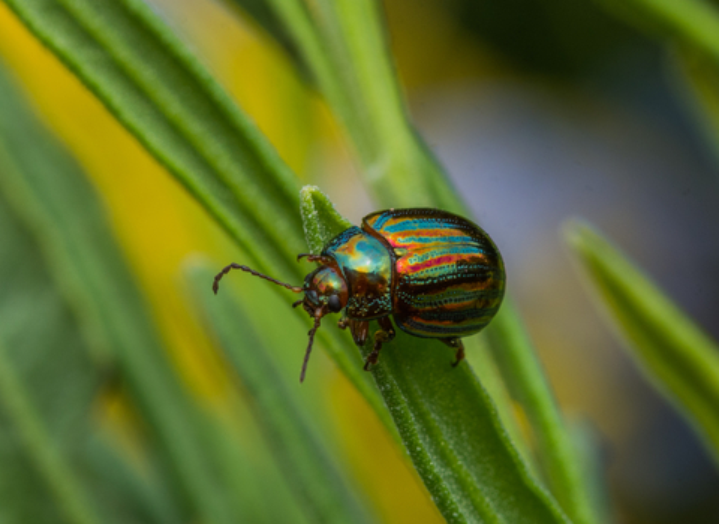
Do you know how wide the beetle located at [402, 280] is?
0.2 inches
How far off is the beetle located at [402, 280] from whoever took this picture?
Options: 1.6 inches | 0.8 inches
1.6 inches
